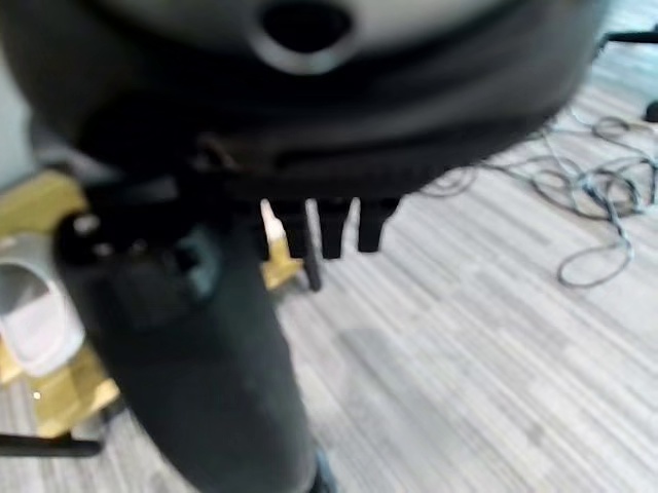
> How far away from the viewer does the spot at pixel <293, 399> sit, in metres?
0.092 metres.
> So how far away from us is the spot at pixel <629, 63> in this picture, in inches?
35.9 inches.
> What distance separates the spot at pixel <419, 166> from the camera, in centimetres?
6.0 centimetres.
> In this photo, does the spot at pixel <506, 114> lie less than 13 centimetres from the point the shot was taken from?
Yes.
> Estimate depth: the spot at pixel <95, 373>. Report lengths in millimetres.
511 millimetres.
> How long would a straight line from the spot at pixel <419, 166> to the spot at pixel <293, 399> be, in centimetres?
7.3 centimetres.
